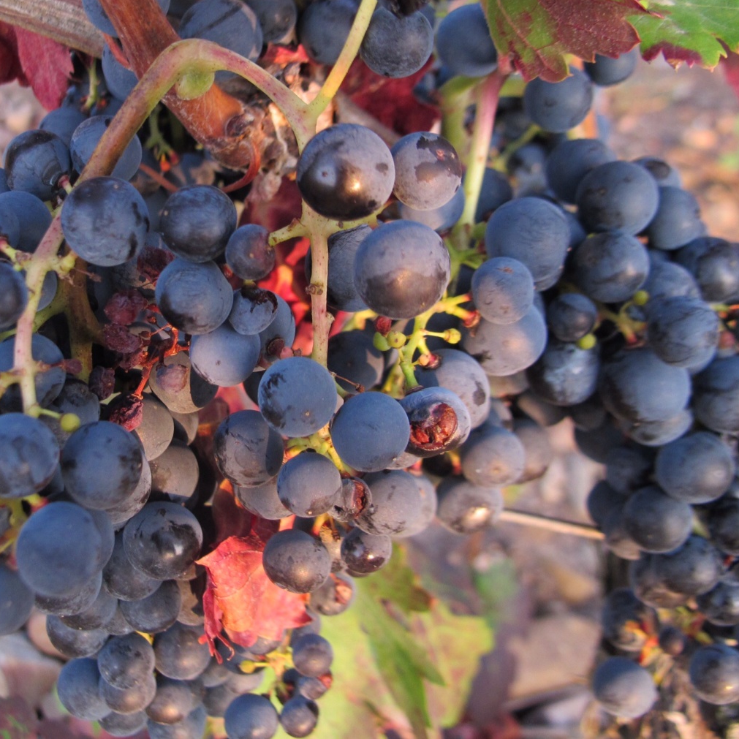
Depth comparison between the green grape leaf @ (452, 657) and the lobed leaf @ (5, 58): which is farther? the green grape leaf
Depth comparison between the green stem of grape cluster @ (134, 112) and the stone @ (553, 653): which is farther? the stone
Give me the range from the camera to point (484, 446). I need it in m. 0.181 meters
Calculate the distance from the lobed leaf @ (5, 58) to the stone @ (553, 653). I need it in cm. 22.5 centimeters
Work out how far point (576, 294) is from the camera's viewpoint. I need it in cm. 18.1 centimeters
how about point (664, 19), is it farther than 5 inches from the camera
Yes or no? yes
